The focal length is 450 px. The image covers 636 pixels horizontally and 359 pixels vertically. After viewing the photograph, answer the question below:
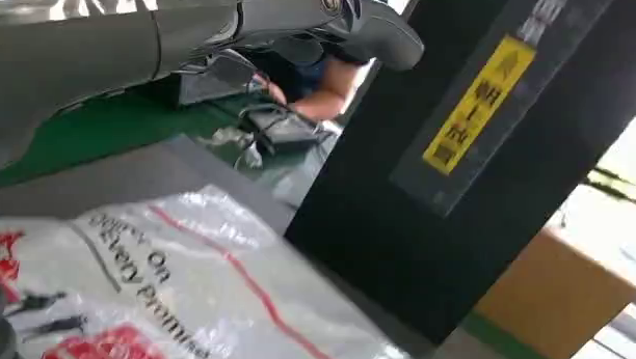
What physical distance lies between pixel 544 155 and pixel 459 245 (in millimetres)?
73

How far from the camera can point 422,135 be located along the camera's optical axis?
0.277 metres

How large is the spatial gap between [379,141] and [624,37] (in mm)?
142

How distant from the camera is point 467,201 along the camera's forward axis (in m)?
0.274

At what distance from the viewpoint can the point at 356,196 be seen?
0.991ft

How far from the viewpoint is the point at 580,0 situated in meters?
0.232

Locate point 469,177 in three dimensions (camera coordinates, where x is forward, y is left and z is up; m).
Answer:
(0.270, -0.091, 0.001)

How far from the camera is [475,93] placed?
0.261 m

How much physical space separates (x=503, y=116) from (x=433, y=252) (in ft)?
0.310

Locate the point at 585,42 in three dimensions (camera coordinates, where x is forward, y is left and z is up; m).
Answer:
(0.235, -0.142, 0.073)

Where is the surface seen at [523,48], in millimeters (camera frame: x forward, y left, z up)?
(246, -114, 74)

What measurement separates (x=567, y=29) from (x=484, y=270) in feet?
0.478

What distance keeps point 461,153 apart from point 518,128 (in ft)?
0.112

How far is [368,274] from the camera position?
31.0 cm

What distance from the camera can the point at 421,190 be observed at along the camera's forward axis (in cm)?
28.3

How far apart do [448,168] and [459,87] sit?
0.162ft

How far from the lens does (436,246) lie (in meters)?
0.286

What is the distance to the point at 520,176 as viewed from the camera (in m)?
0.259
